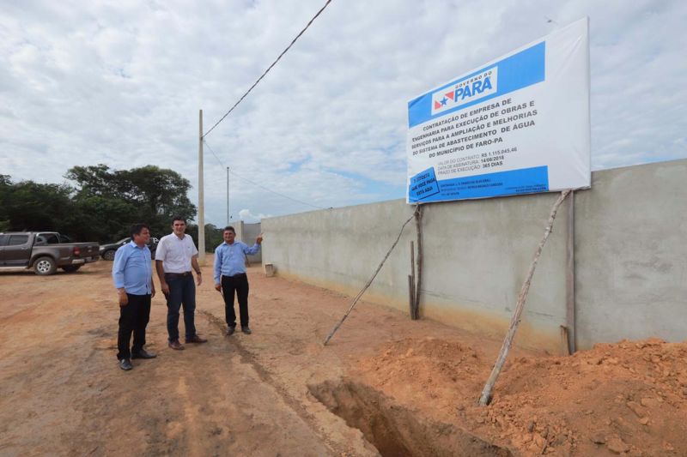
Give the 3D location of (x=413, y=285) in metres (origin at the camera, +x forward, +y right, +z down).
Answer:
(6.61, 1.18, 0.97)

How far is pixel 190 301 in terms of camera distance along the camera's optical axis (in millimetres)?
5344

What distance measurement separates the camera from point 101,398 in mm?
3635

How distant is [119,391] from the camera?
379 centimetres

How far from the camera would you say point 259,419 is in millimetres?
3283

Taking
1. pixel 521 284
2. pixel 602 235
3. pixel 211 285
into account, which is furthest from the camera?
pixel 211 285

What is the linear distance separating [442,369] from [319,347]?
1853 millimetres

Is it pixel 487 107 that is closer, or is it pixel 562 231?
pixel 562 231

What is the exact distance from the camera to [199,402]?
3566mm

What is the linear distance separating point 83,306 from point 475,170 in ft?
27.1

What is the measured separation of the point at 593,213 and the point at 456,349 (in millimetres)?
2137

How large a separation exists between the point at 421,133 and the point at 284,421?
476 centimetres

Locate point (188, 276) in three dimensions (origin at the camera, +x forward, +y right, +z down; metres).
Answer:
(5.27, -2.08, 0.65)

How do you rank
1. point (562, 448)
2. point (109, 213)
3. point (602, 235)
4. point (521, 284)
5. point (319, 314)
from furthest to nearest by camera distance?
1. point (109, 213)
2. point (319, 314)
3. point (521, 284)
4. point (602, 235)
5. point (562, 448)

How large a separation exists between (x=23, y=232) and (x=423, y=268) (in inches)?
611

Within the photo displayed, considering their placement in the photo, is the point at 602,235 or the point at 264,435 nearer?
the point at 264,435

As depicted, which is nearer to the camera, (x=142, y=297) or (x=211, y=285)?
(x=142, y=297)

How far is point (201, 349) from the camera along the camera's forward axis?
5.18 metres

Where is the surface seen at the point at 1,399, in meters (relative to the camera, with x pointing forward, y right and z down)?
(3.61, -3.15, 1.57)

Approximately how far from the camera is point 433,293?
638 cm

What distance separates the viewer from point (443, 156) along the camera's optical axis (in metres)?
5.97

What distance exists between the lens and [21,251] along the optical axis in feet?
46.9

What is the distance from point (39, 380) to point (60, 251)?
13.0m
